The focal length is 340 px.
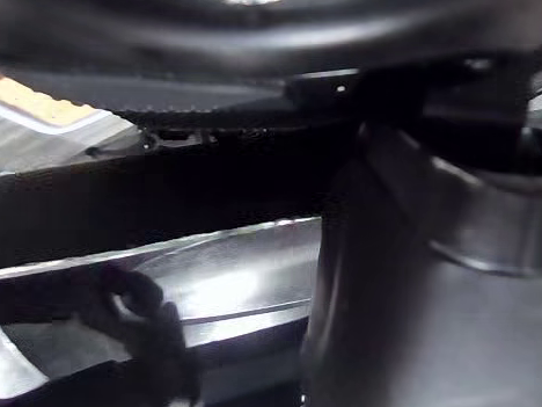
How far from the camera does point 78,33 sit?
0.044m

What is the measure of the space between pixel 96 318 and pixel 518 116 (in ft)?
0.389

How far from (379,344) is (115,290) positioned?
3.03 inches

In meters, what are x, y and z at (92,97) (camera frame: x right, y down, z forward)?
(-0.029, -0.017, 0.055)

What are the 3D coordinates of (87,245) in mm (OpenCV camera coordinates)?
(-40, 9, 74)

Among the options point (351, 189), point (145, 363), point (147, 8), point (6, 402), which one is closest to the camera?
point (147, 8)

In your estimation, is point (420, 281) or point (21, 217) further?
point (21, 217)

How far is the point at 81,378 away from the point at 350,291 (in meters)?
0.094

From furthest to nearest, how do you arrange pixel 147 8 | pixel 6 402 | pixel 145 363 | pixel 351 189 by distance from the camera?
pixel 145 363 → pixel 6 402 → pixel 351 189 → pixel 147 8

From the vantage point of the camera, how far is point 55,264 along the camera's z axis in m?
0.071

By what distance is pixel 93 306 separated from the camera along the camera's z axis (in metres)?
0.105

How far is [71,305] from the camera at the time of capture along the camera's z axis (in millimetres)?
96

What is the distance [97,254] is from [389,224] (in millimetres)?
59

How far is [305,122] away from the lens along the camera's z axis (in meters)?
0.066

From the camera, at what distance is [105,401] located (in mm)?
109

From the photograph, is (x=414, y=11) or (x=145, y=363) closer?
(x=414, y=11)

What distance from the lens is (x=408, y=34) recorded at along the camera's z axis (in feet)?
0.146

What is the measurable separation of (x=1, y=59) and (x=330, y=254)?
6.5cm

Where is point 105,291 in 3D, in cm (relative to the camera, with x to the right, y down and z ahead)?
(-4.9, 2.6, 10.0)

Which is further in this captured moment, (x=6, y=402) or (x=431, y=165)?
(x=6, y=402)

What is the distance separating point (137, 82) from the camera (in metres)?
0.051

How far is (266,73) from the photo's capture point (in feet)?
0.158

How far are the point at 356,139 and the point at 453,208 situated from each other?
0.023 m
